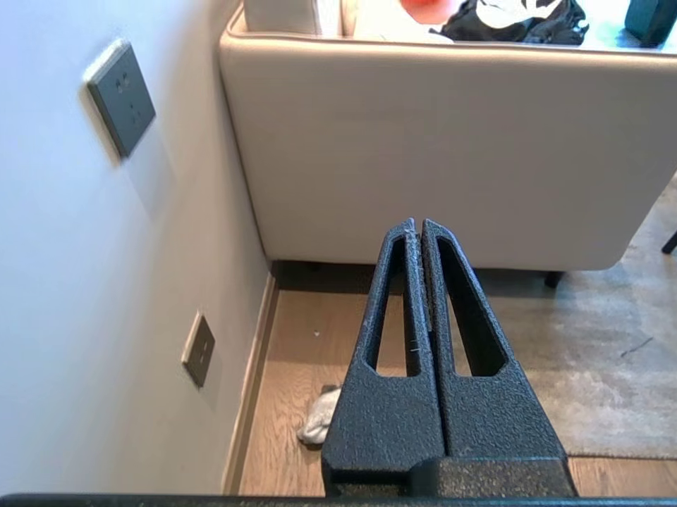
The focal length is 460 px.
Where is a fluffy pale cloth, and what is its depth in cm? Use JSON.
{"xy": [311, 434], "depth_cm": 90.0}
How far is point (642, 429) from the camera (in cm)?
99.5
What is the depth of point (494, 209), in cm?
94.9
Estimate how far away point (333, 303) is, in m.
1.196
